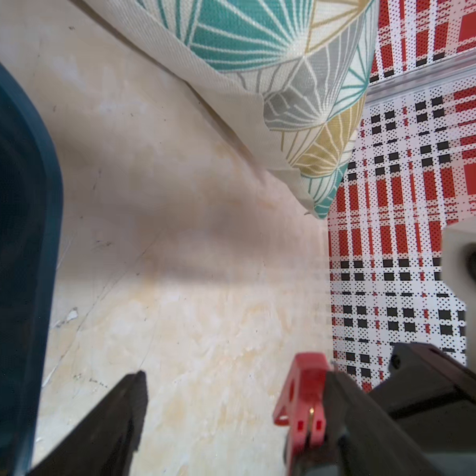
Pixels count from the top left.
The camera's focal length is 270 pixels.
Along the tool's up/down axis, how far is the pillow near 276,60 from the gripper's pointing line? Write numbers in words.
Up: ten centimetres.
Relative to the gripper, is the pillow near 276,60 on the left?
No.
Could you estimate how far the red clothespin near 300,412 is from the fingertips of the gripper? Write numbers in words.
Three centimetres.
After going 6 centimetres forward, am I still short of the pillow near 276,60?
Yes.
